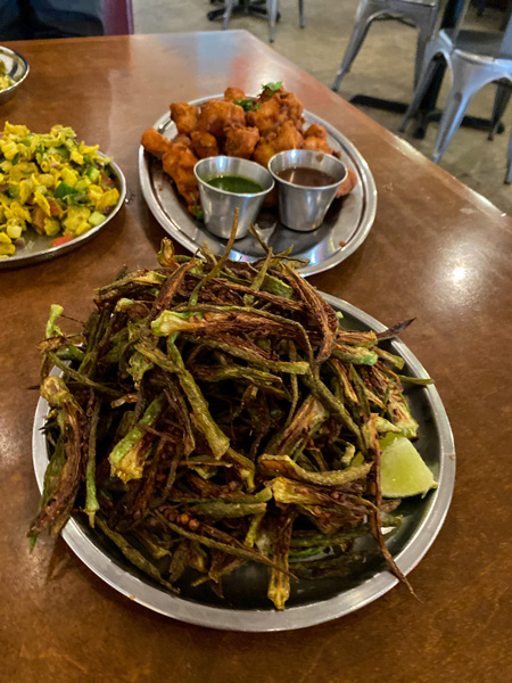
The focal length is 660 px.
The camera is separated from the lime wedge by 35.5 centimeters.
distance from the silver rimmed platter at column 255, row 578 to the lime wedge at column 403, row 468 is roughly 9.7 centimeters
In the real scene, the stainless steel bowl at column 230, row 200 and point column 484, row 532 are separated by 29.1 centimeters, point to point.
